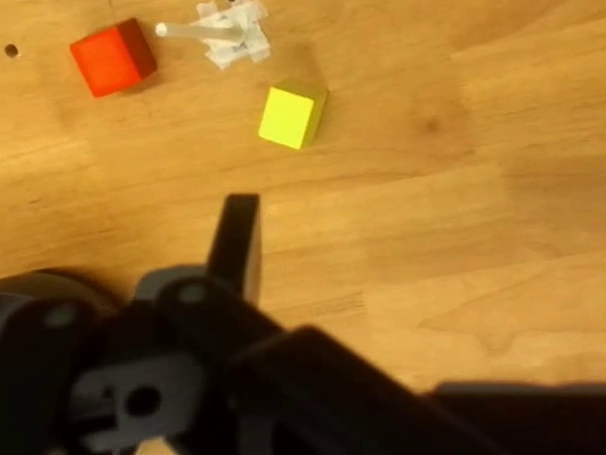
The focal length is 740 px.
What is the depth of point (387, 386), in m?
0.088
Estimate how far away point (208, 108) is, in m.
0.493
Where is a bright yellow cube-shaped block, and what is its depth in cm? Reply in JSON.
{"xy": [293, 108], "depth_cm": 45.3}
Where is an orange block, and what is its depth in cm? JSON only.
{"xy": [114, 58], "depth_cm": 45.9}
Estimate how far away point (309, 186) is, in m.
0.502
